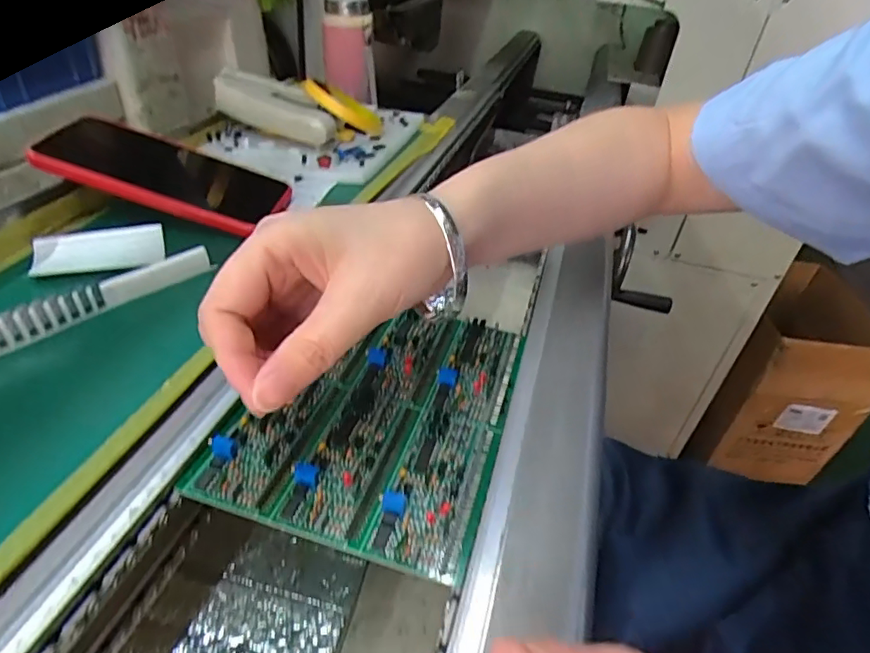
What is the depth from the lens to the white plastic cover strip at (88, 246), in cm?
34.2
